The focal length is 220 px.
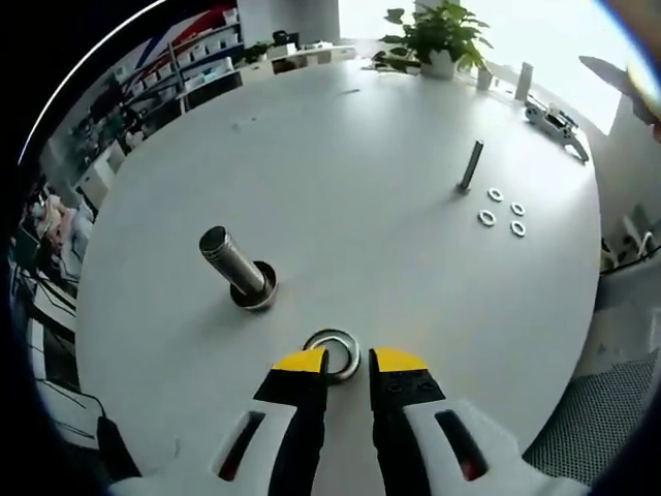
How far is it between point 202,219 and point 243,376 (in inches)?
6.47

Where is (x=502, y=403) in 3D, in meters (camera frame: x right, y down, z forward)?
(0.106, 0.102, 0.090)

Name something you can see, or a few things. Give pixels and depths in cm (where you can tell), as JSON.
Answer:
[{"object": "thick threaded stud", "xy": [233, 267], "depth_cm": 10.8}, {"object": "thin stud", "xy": [472, 165], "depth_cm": 16.7}, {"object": "large steel washer", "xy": [333, 353]}, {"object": "potted plant", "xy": [439, 41]}, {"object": "white table", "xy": [351, 207], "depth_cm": 18.9}]

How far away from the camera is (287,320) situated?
0.447ft

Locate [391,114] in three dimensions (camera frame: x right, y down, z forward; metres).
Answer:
(0.080, -0.235, 0.311)

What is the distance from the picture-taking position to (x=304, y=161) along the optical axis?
0.23 metres

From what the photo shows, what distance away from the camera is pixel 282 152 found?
9.91 inches

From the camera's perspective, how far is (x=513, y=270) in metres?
0.14

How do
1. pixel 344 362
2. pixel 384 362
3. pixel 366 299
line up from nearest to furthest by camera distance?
pixel 384 362 → pixel 344 362 → pixel 366 299

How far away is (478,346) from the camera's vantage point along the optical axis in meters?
0.12

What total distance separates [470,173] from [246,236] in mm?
216

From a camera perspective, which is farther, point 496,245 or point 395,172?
point 395,172

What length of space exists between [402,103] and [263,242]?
0.38m

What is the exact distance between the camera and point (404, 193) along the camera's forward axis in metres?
0.20

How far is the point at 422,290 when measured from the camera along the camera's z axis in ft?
0.47

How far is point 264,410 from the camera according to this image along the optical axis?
55 millimetres

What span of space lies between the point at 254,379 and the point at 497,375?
16.1cm

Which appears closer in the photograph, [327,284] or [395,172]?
[327,284]
